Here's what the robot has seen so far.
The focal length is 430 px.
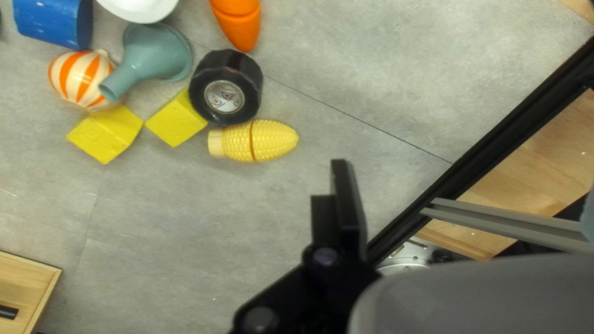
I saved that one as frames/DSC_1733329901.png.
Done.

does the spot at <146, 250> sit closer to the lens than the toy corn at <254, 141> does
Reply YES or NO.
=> NO
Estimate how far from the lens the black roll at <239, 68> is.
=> about 32.7 cm
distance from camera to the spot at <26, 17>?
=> about 30.5 cm
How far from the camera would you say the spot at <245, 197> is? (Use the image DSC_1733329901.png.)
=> about 47.0 cm
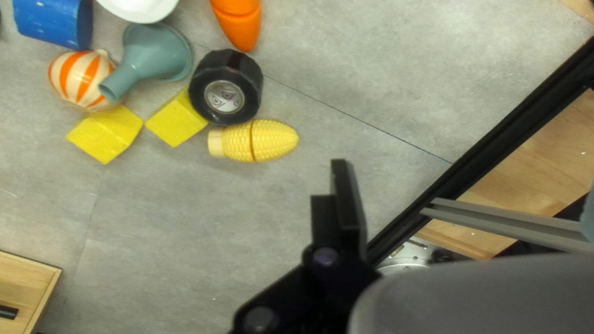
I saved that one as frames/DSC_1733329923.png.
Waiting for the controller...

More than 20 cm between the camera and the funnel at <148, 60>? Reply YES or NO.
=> YES
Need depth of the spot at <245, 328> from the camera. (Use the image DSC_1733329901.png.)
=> about 9.4 cm
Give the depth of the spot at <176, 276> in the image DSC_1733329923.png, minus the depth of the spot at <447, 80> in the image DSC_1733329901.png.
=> 24.0 cm
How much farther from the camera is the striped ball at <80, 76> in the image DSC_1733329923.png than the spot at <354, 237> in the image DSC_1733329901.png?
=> 21.1 cm
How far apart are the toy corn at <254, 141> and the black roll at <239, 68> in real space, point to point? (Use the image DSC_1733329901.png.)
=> about 6.8 cm
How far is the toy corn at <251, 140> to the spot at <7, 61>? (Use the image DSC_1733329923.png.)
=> about 21.4 cm
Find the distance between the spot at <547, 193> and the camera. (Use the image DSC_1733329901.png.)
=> about 42.8 cm
